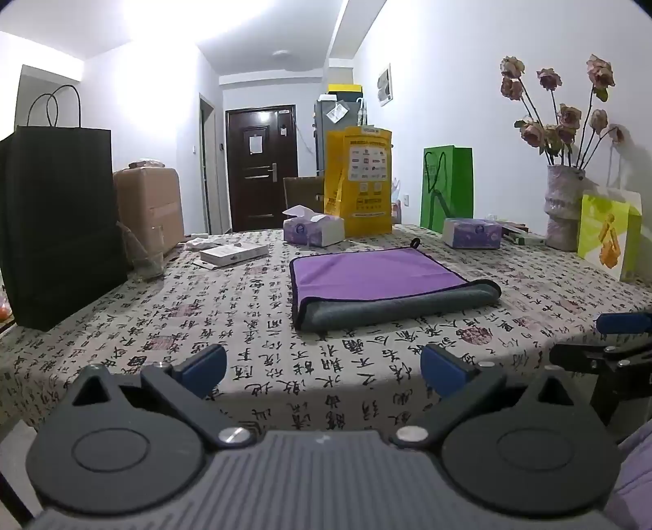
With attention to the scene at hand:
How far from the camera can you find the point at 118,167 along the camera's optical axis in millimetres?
2132

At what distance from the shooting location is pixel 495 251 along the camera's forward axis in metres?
0.664

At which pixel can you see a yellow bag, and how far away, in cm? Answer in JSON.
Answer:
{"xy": [359, 184], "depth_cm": 77.8}

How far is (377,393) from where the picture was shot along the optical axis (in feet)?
0.843

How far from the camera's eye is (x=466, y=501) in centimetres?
3.8

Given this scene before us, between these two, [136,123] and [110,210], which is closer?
[110,210]

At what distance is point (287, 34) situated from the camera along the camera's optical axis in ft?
9.195

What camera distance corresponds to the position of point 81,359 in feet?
0.876

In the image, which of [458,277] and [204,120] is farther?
[204,120]

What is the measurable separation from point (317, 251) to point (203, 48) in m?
3.818

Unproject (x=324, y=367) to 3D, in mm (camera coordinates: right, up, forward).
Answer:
(0, -90, 279)

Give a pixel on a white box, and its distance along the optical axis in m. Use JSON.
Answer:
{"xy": [232, 254], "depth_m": 0.621}

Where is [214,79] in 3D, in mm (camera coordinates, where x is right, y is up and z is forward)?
(-1648, 2876, 3672)

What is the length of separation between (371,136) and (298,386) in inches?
27.05

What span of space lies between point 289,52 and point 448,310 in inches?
169.45

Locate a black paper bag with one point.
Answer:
(57, 228)

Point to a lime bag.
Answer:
(609,237)

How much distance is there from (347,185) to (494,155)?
2.600 ft

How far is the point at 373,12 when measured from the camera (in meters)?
2.050

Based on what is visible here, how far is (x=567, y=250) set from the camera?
25.39 inches

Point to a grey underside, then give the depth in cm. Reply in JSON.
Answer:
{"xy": [394, 310], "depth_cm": 36.6}

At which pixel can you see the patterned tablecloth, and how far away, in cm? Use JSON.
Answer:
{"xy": [245, 326], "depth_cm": 36.2}
